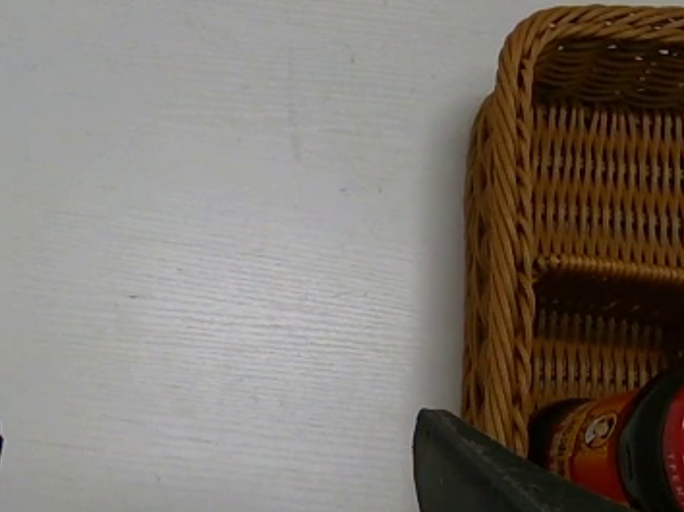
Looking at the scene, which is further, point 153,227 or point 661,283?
point 153,227

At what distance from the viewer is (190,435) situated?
0.33 m

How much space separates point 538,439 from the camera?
1.036ft

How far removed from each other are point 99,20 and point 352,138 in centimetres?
14.6

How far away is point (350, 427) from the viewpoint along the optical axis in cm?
34.9

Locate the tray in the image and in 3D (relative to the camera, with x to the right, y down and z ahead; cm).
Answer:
(553, 159), at (10.4, -4.7, 40.6)

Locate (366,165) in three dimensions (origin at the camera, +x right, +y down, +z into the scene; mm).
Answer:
(11, -45, 395)

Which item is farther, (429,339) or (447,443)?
(429,339)

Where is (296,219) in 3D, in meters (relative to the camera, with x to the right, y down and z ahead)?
(-0.023, -0.018, 0.378)

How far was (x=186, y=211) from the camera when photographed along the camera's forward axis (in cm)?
36.9

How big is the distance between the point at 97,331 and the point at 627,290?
236 mm

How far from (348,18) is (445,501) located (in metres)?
0.34

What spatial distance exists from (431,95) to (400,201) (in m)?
0.06

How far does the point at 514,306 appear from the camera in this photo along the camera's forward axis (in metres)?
0.32

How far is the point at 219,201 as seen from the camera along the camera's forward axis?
374 millimetres

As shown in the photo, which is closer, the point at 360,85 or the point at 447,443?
the point at 447,443

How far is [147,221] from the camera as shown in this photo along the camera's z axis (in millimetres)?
364

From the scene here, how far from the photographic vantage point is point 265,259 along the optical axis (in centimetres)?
36.8
